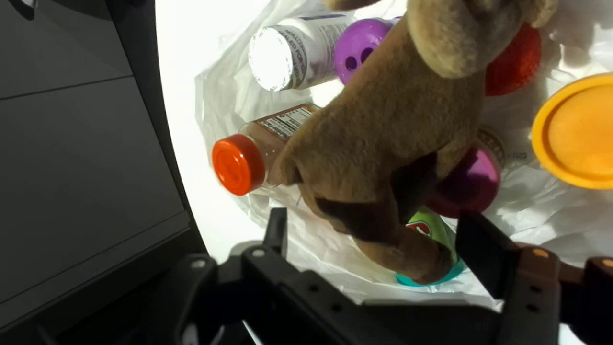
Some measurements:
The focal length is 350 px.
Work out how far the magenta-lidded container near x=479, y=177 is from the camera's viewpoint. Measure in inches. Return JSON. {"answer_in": 7.6}
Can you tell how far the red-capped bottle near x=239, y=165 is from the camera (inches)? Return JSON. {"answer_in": 9.8}
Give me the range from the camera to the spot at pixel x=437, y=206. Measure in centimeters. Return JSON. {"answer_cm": 21.6}
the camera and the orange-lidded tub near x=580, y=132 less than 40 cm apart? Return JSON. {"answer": true}
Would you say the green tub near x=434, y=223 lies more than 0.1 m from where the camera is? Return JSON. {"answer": true}
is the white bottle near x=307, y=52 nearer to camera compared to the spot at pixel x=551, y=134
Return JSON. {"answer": false}
